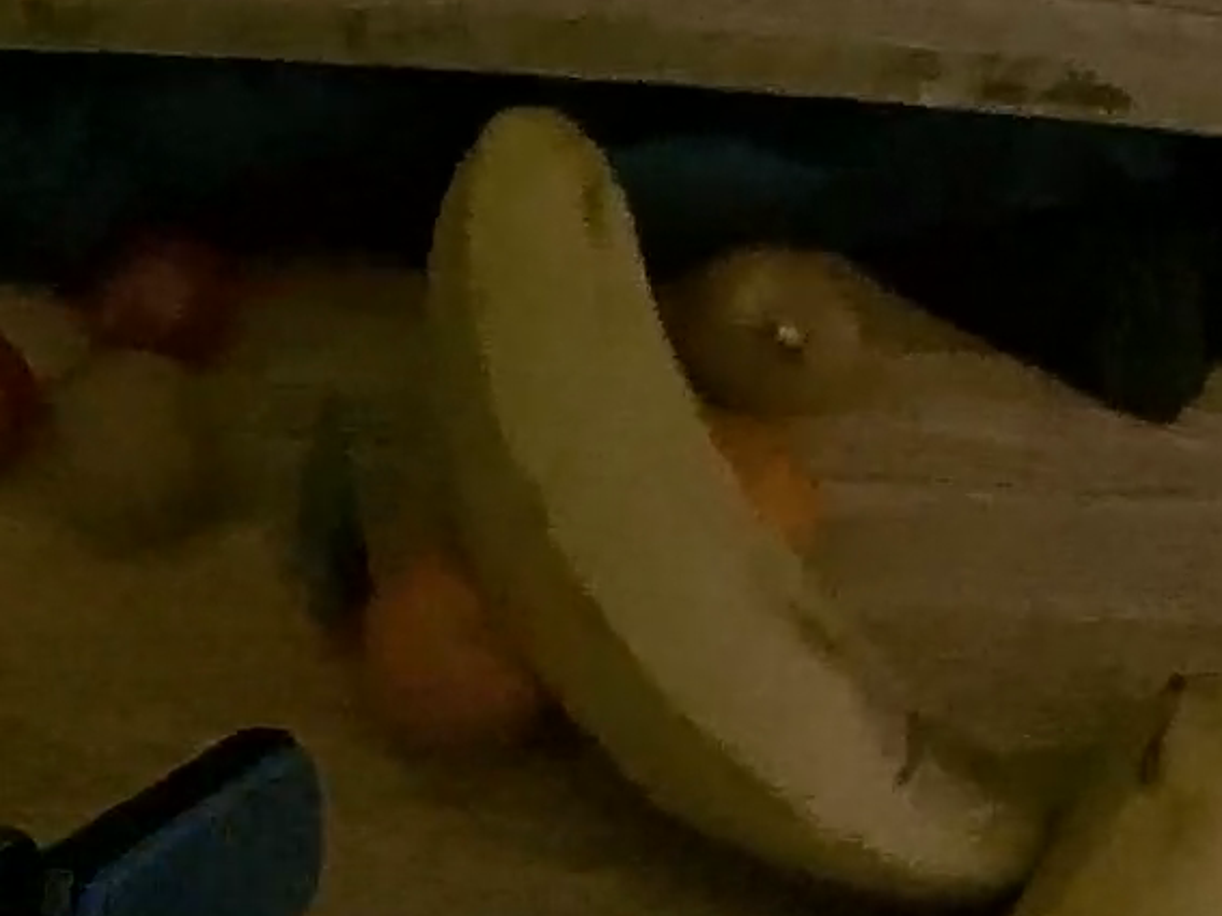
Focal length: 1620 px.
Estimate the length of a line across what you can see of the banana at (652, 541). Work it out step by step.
True size: about 10.7 cm
Opposite edges: (441, 224), (887, 895)
Size in the image = sqrt((887 - 441)^2 + (895 - 224)^2) = 806 px
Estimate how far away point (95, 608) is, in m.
0.230
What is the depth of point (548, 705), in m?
0.215
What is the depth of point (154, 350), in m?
0.252
